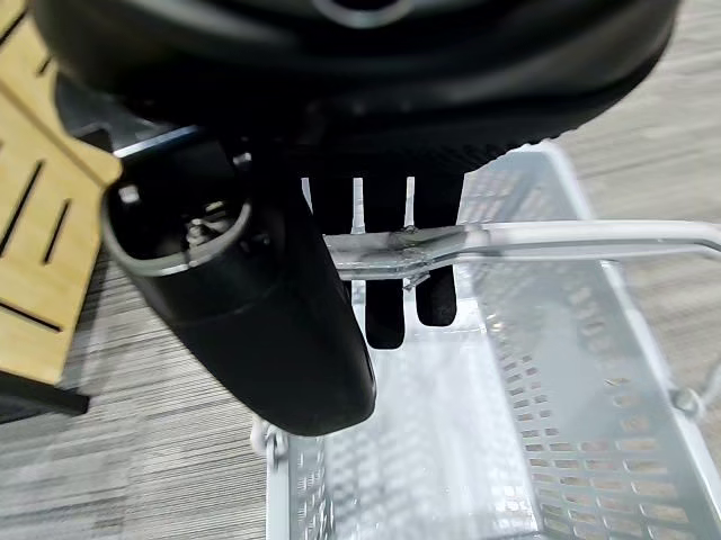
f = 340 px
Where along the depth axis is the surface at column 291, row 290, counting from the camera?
2.5 inches.
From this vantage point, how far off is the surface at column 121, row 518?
24.5 inches.
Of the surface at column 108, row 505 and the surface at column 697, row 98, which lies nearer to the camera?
The surface at column 108, row 505.
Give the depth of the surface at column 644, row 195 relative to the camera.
30.0 inches.
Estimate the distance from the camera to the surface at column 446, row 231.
4.2 inches.
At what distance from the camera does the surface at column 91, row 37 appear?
1.6 inches.
